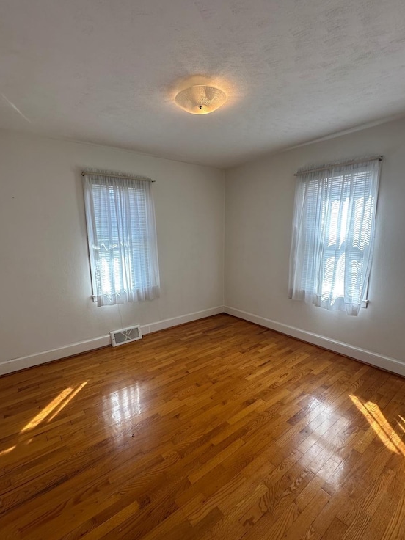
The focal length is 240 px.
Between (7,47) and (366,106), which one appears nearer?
(7,47)

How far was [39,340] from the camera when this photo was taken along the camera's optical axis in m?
2.63

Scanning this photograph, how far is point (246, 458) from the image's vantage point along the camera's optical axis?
5.05ft

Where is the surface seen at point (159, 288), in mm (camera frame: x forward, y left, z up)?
(3438, 628, -278)

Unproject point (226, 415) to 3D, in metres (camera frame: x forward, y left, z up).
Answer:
(1.90, -0.19, -1.18)

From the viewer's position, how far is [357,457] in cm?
157

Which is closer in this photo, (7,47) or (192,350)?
(7,47)

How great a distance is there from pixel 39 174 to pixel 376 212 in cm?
345

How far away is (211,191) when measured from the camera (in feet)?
13.1

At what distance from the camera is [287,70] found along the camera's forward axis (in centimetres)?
160

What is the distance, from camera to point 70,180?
8.72 feet

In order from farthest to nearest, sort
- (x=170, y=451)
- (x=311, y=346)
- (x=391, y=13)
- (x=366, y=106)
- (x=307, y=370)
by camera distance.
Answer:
(x=311, y=346) > (x=307, y=370) > (x=366, y=106) > (x=170, y=451) > (x=391, y=13)

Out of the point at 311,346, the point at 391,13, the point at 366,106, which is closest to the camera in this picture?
the point at 391,13

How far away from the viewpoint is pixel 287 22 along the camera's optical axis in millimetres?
1242

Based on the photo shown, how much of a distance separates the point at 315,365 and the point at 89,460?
90.1 inches

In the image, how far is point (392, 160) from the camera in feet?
7.90

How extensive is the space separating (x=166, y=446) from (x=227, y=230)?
10.7 ft

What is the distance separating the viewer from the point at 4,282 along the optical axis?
2370 millimetres

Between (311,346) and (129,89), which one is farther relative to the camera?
(311,346)

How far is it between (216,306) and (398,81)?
3419mm

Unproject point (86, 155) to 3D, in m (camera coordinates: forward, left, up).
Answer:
(2.74, 1.33, 1.30)

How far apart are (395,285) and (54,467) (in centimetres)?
321

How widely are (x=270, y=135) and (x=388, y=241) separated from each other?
163 centimetres
